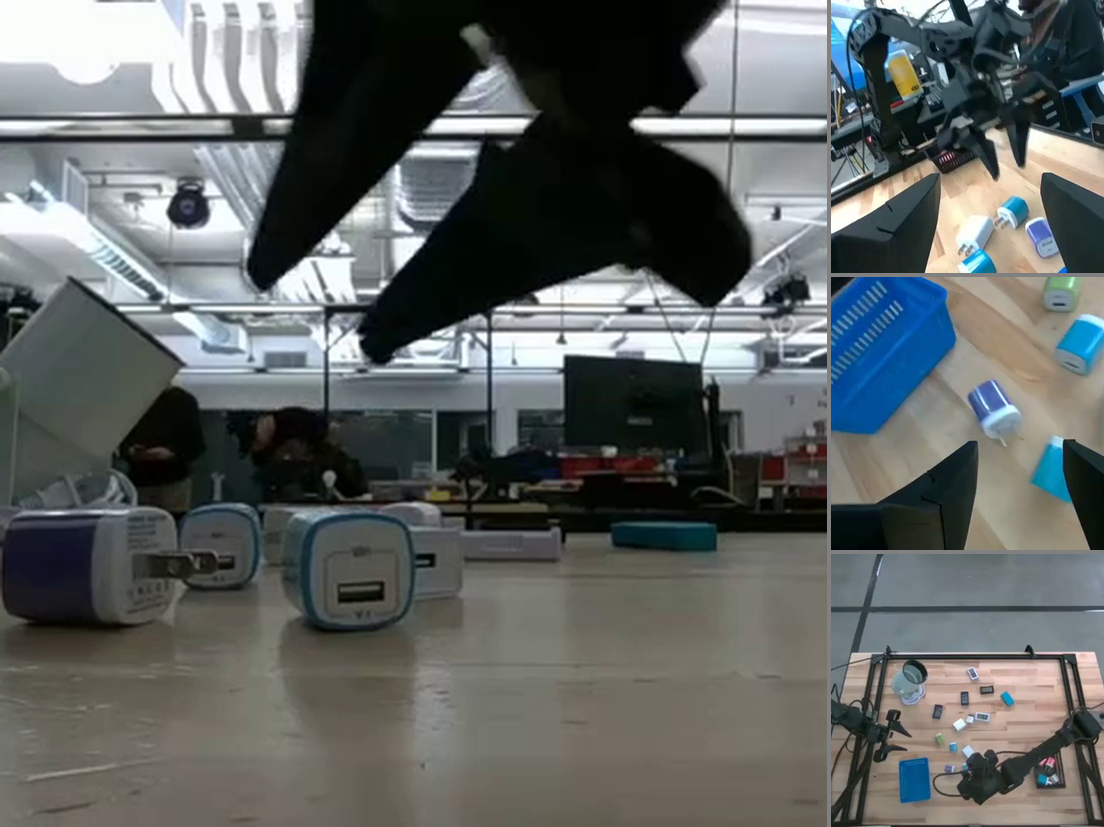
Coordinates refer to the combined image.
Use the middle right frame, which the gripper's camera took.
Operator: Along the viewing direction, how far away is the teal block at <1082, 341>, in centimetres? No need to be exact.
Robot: 17 cm
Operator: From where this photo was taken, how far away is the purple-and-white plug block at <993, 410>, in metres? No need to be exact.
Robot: 0.18 m
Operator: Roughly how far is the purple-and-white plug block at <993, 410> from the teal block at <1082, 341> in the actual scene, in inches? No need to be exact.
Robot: 3 in
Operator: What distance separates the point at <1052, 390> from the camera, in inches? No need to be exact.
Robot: 8 in
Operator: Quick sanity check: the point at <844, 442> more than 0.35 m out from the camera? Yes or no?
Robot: no
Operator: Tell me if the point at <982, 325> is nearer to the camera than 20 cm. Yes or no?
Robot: no
